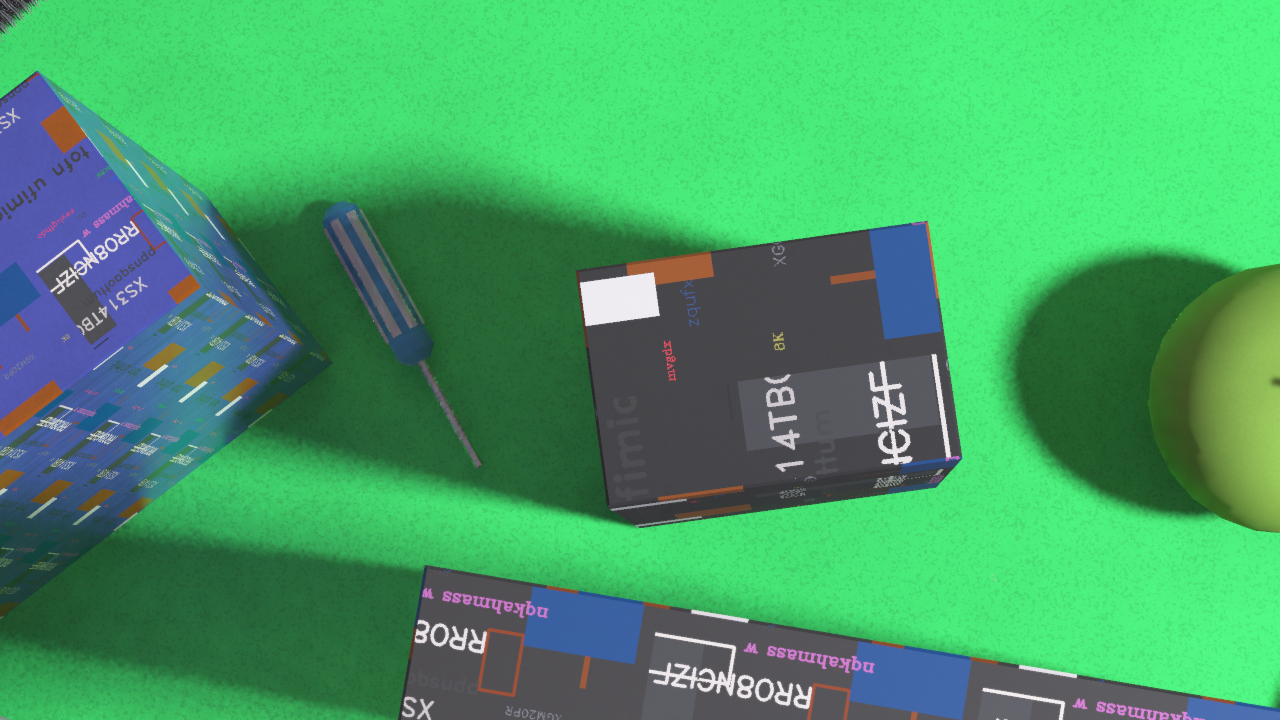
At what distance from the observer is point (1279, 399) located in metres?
0.889

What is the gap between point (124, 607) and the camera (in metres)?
0.978

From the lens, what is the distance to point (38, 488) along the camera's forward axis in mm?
844

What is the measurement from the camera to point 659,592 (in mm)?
969

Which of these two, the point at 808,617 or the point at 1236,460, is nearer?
the point at 1236,460

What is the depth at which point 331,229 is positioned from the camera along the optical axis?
0.973 meters

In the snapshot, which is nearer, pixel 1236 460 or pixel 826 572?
pixel 1236 460

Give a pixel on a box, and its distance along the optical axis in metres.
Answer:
(770,375), 0.810 metres

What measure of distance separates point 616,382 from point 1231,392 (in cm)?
19.8

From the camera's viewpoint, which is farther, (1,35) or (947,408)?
(1,35)

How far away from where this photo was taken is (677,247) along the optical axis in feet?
3.211

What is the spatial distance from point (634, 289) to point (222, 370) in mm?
134

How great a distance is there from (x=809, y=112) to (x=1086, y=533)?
0.161 meters

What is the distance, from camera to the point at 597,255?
0.980 meters

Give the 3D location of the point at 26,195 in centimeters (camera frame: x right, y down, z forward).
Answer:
(-15.5, -4.2, 76.8)

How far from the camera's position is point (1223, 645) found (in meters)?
0.958

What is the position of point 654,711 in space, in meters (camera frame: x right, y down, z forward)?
(0.003, 0.079, 0.684)

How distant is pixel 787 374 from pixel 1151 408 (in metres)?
0.166
